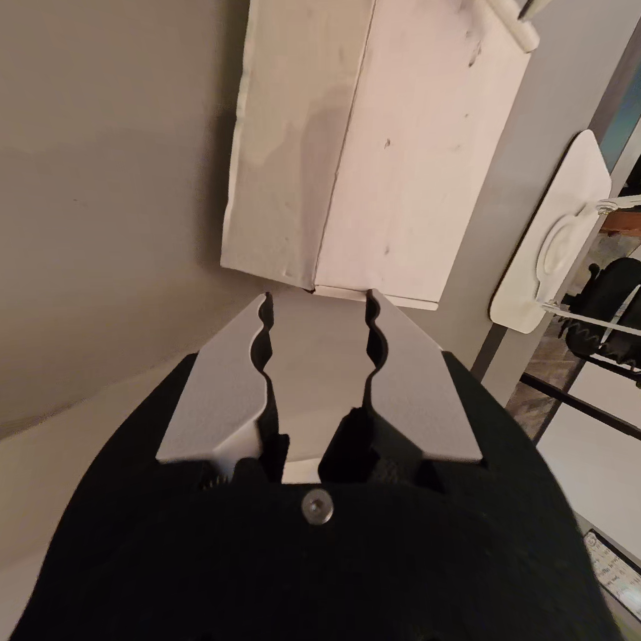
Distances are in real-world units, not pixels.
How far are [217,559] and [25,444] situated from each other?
0.174 m

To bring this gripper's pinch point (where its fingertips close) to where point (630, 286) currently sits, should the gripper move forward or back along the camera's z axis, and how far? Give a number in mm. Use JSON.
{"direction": "forward", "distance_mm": 1238}

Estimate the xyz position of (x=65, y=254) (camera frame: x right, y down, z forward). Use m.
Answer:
(-0.118, -0.031, 0.124)

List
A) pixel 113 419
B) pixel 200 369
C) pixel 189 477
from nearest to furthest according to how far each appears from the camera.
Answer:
1. pixel 189 477
2. pixel 200 369
3. pixel 113 419

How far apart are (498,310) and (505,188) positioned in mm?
146

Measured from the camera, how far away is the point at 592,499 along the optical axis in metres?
3.188

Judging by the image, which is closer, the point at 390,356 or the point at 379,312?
the point at 390,356

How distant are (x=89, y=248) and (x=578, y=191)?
484 millimetres

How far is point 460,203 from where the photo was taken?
0.161 metres

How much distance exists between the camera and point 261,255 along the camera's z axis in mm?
128

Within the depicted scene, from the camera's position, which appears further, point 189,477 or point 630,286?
point 630,286

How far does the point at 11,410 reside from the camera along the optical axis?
5.30 inches

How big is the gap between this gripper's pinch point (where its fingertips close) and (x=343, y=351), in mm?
96

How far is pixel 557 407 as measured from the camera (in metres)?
3.599

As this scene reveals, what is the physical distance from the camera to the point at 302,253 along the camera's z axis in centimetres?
12.4

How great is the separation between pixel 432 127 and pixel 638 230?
272.7cm

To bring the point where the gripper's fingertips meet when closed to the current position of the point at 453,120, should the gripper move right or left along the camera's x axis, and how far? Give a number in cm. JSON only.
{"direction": "right", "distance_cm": 6.8}

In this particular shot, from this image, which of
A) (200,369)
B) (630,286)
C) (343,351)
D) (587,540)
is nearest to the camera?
(200,369)

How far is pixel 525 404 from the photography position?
303.7 cm

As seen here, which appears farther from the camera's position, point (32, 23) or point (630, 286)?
point (630, 286)

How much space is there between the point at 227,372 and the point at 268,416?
2.1 centimetres

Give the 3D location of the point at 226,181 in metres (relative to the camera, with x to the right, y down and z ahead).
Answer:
(-0.051, -0.075, 0.145)

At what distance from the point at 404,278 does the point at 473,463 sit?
4.42 inches

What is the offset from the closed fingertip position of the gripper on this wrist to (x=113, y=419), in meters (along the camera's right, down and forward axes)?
(-0.124, 0.074, 0.008)

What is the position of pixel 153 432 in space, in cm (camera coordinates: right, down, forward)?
(-4.1, 2.7, 6.6)

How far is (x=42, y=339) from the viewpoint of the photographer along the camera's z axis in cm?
13.1

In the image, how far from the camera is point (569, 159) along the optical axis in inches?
11.51
